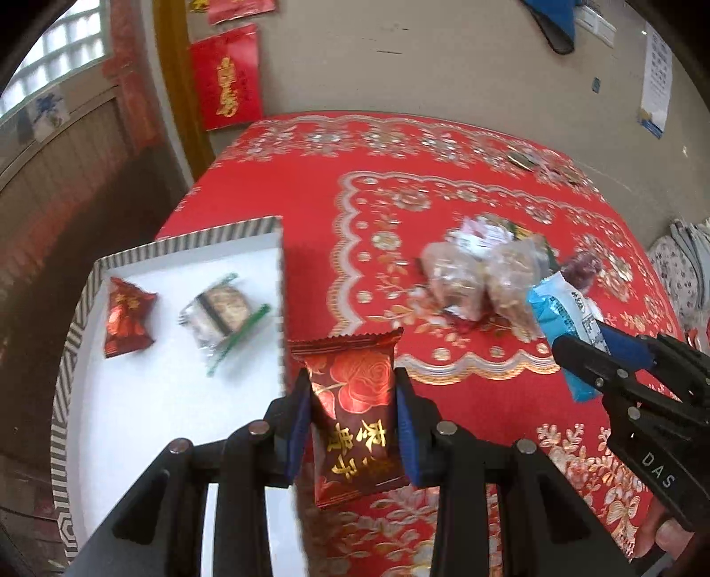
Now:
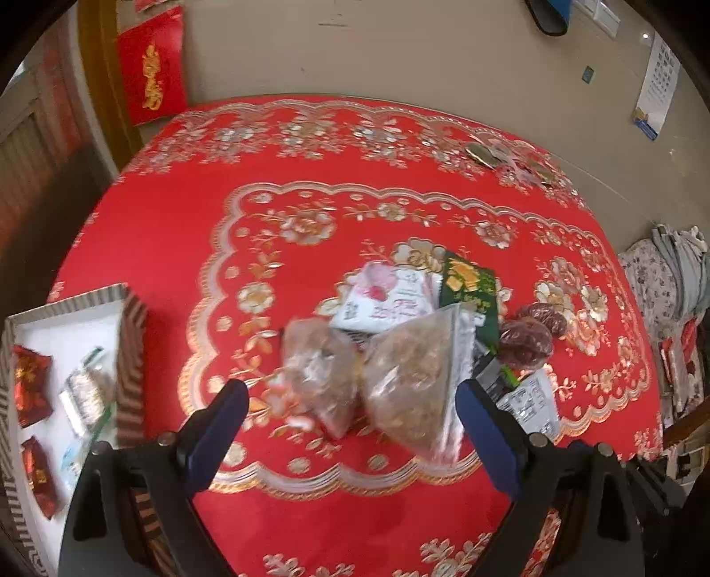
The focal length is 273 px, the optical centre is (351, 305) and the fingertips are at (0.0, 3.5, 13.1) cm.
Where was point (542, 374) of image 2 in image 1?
[591, 303]
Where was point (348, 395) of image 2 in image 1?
[478, 289]
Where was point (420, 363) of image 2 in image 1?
[521, 263]
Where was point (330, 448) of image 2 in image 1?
[462, 340]
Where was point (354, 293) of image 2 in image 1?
[462, 234]
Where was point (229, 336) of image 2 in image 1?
[370, 264]
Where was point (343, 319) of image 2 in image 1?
[461, 247]
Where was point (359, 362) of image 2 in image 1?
[482, 266]
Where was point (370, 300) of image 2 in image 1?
[475, 237]
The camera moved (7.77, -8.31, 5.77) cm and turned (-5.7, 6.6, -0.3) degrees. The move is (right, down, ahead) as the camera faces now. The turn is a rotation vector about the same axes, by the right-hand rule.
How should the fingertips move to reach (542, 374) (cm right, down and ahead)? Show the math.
Match in image 1: (591, 303)
Lens distortion: too large to triangulate
Estimated depth ≈ 18.6 cm
Right of the camera ≈ 16.4 cm
Down from the camera ≈ 5.9 cm
Offset = (right, down, depth) − fingertips = (16.4, 5.9, 18.6) − (0.0, 3.5, 13.1) = (16.4, 2.4, 5.5) cm
If I closed now, would that point be between the fingertips? no
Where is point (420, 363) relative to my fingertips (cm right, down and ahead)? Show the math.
Match in image 1: (521, 263)
Lens distortion: too large to triangulate
Estimated depth ≈ 13.7 cm
Right of the camera ≈ 3.6 cm
Down from the camera ≈ 3.0 cm
Offset = (right, down, depth) − fingertips = (3.6, 3.0, 13.7) − (0.0, 3.5, 13.1) = (3.6, -0.5, 0.6) cm
If I closed now, would that point be between the fingertips? maybe
